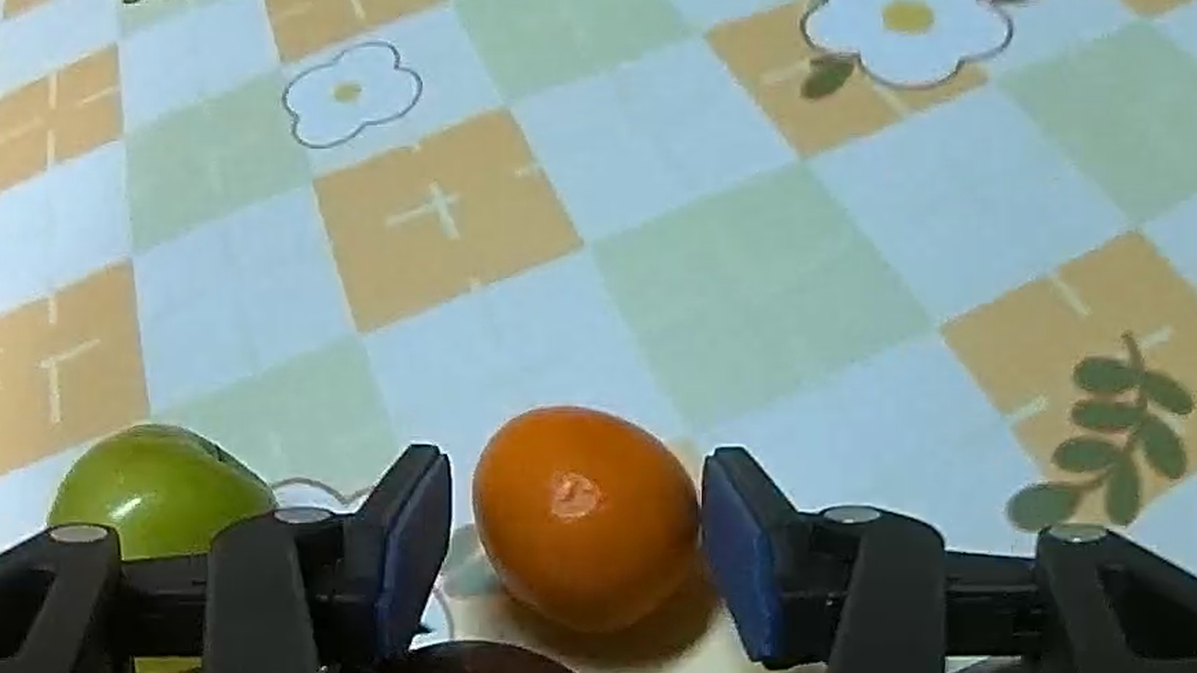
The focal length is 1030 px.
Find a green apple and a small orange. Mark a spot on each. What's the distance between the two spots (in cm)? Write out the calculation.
Green apple: at (165, 489), depth: about 16.3 cm
Small orange: at (586, 507), depth: about 15.8 cm
Difference across the image: about 7.2 cm
Depth difference = 16.3 - 15.8 = 0.5 cm
Distance = sqrt(difference across the image^2 + depth difference^2) = sqrt(7.2^2 + 0.5^2) = 7.2 cm
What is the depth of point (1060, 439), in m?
0.179
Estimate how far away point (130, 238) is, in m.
0.268
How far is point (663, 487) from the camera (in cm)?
16.2
